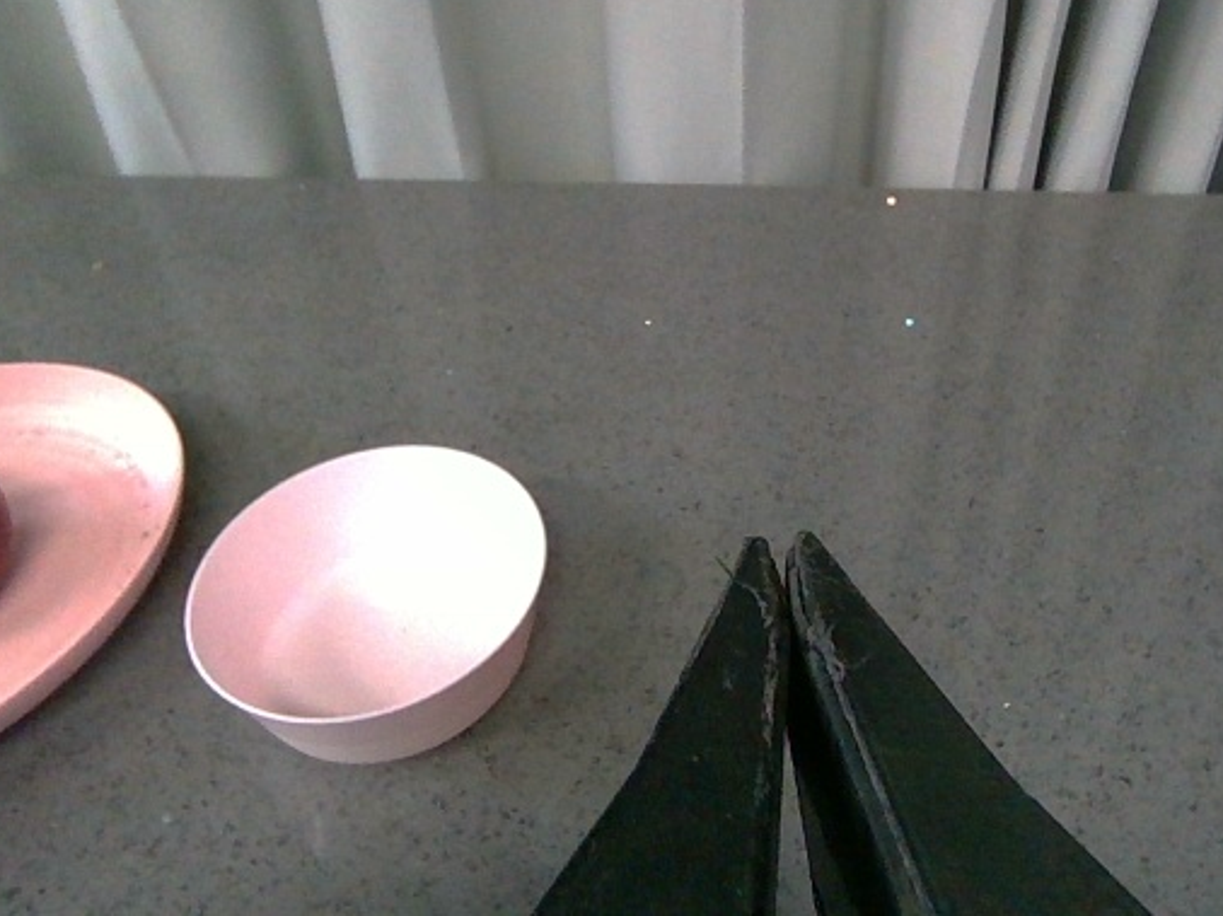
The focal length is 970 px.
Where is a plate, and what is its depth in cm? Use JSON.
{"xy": [83, 450], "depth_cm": 43.4}
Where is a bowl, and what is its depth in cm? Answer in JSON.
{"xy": [361, 603], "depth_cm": 36.6}
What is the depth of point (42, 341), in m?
0.52
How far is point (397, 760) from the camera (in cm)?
31.8
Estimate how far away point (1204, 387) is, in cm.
48.7
